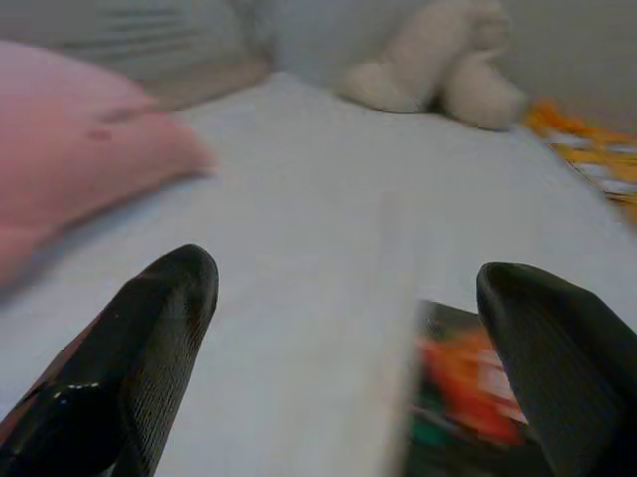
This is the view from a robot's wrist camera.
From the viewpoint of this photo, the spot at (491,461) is 25.3 centimeters away.
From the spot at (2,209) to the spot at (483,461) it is 36.4 centimeters.
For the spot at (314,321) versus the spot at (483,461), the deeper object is the spot at (314,321).
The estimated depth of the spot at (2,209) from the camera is 28.2 centimeters.
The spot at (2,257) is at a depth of 27.8 centimeters.
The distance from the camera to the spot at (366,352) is 31.9 centimeters.
